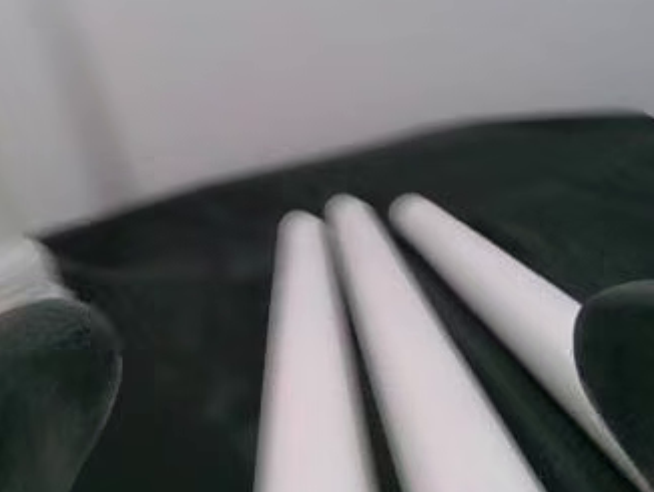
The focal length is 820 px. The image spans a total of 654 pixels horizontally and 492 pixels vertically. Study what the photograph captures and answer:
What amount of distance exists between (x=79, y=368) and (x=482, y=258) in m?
0.320

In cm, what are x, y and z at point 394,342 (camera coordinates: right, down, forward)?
(2.5, 3.5, 30.3)

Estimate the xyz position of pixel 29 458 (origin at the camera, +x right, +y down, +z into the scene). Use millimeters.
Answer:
(-27, 19, 72)

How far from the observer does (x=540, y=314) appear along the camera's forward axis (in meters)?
0.321

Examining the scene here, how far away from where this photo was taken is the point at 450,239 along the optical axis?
0.422m

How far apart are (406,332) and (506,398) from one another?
0.141 ft

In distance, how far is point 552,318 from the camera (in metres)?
0.313

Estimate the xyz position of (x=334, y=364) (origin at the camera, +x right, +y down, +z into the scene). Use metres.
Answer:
(0.002, 0.044, 0.303)

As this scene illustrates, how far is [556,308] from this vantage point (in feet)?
1.053

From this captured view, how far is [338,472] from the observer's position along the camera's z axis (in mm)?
235

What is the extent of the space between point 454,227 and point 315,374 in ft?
0.561

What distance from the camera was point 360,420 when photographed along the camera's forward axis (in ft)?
0.891

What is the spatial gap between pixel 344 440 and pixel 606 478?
0.258 ft

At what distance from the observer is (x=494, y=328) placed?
349mm

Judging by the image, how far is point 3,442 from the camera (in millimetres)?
68

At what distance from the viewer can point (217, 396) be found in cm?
35.0
